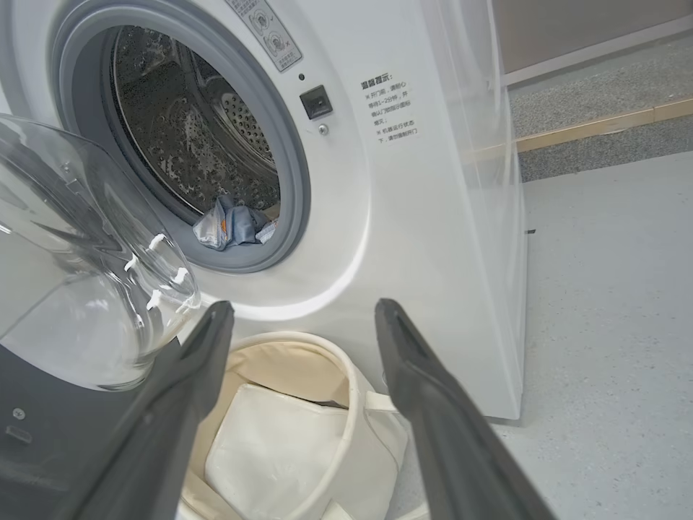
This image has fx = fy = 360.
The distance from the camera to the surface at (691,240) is 633 mm.
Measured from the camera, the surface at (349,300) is 421 mm away.
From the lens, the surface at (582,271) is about 664 mm away.
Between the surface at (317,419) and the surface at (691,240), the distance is 680 mm.
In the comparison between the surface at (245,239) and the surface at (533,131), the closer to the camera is the surface at (245,239).
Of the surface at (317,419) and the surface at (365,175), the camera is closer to the surface at (365,175).
